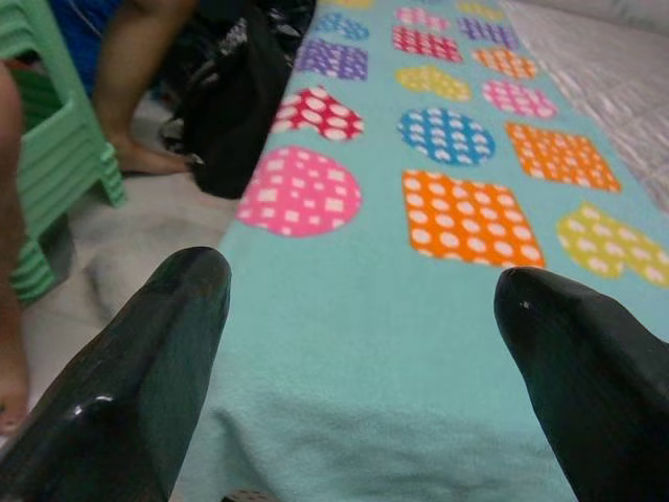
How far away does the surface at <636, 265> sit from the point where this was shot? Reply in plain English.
That's 44.1 centimetres.
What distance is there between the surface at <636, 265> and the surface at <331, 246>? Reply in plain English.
I'd say 32.0 centimetres.
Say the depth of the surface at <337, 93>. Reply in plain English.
59.9 centimetres from the camera.
